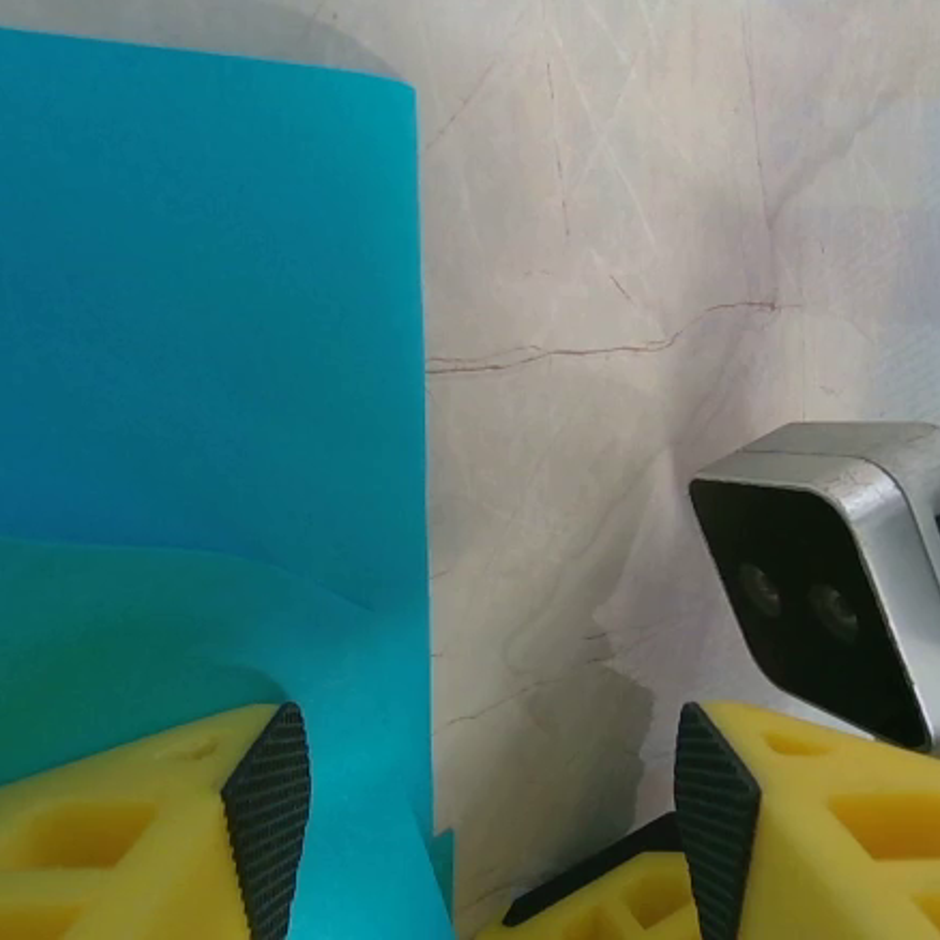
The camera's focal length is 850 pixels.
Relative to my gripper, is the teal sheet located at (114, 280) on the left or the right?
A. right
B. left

B

